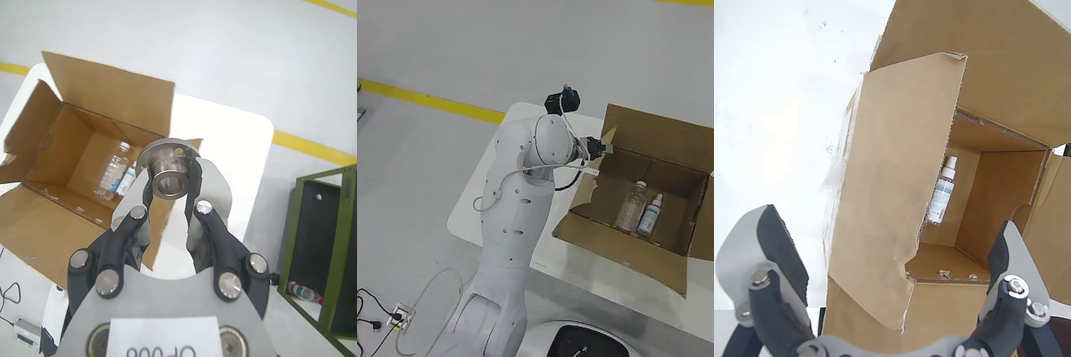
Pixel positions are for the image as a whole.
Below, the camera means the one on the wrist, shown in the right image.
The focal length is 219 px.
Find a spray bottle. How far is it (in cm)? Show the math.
Position in the image: (943, 190)
Endpoints: (933, 223), (954, 156)
Size in the image = sqrt((954 - 933)^2 + (223 - 156)^2) = 70 px
Physical size ≈ 14.0 cm
Distance from the camera = focal length * physical size / size in the image = 219 * 14.0 / 70 = 43.8 cm
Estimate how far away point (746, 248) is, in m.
0.086
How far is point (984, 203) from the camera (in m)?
0.453
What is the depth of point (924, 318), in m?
0.289
